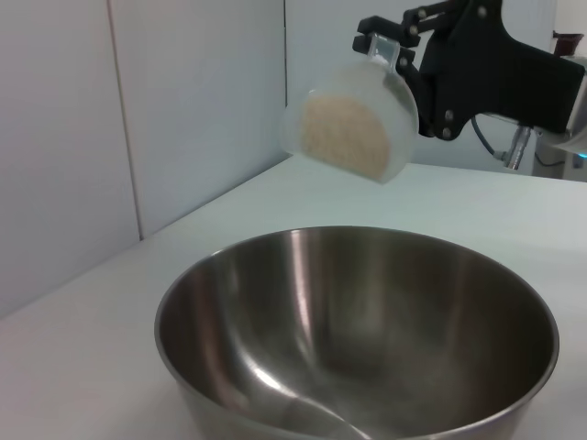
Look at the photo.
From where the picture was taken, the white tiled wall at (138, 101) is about 0.579 meters away.
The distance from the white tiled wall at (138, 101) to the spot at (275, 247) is 0.266 meters.
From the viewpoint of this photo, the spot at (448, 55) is 0.324 meters away.
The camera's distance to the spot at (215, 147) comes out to 0.727 meters.
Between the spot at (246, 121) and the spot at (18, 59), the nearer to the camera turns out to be the spot at (18, 59).
